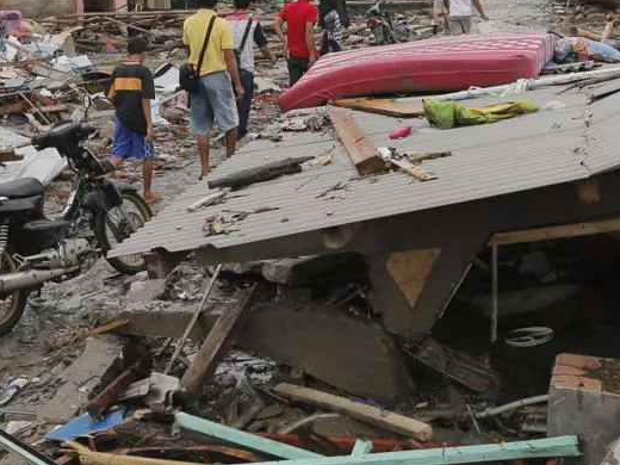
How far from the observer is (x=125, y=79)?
7.85m

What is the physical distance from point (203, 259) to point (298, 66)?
7.67 meters

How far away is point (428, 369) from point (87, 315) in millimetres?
2697

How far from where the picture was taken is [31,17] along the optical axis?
75.4 feet

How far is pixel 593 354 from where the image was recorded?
15.5 ft

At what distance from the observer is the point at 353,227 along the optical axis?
4.04 m

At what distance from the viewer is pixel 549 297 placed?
494cm

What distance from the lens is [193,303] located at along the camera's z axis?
5623mm

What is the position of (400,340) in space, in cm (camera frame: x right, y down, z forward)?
(40, 49, 447)

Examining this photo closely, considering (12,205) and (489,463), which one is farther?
(12,205)

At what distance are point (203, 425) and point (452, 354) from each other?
1.20 m

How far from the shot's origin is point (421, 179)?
13.9ft

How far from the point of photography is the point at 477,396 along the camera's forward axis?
4.49 meters

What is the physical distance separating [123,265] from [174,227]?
8.13 feet

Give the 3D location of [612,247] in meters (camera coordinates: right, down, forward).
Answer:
(1.49, 0.06, 5.00)

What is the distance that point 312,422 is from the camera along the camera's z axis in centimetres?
428

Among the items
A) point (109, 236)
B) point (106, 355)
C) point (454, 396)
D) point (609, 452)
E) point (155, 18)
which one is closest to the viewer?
point (609, 452)

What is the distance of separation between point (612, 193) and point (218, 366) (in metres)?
2.09

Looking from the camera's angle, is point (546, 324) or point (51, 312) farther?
point (51, 312)

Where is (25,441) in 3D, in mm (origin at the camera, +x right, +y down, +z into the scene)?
(-1386, 1024, 4521)

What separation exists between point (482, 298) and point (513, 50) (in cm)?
351

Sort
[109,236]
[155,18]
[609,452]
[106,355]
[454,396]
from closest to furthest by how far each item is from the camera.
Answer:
1. [609,452]
2. [454,396]
3. [106,355]
4. [109,236]
5. [155,18]

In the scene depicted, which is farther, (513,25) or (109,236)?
(513,25)
